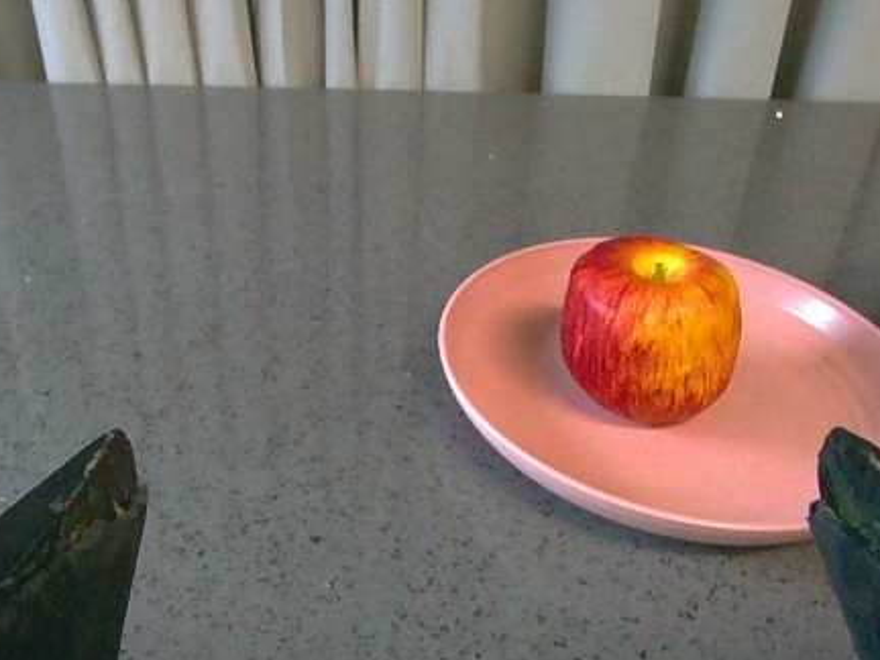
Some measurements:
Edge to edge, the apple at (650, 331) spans seven centimetres.
